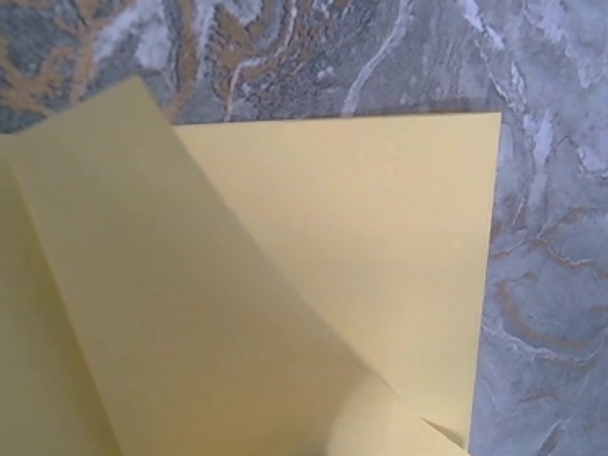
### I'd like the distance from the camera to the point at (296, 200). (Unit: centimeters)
Around 8.0 cm.

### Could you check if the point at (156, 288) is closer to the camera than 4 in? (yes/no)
Yes

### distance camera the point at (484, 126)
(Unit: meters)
About 0.102 m from the camera.

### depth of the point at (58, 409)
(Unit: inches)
The camera is 2.6 in from the point at (58, 409).

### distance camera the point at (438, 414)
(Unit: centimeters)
Maybe 10.9 cm.

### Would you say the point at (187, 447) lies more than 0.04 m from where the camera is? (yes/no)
Yes

